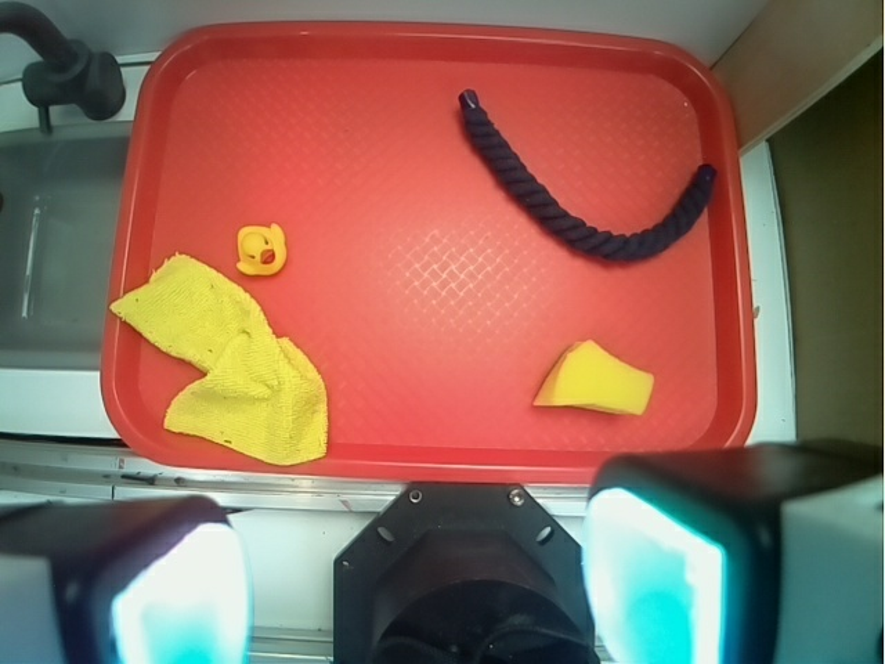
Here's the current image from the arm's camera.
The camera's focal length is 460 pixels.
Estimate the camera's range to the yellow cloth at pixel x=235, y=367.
Around 0.262 m.
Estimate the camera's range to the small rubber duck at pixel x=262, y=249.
Around 0.279 m.
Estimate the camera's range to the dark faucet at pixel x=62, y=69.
Around 0.276 m.
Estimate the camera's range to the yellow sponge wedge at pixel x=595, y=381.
Around 0.262 m.
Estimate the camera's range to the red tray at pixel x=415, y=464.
Around 0.273 m.
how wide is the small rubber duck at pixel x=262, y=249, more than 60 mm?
no
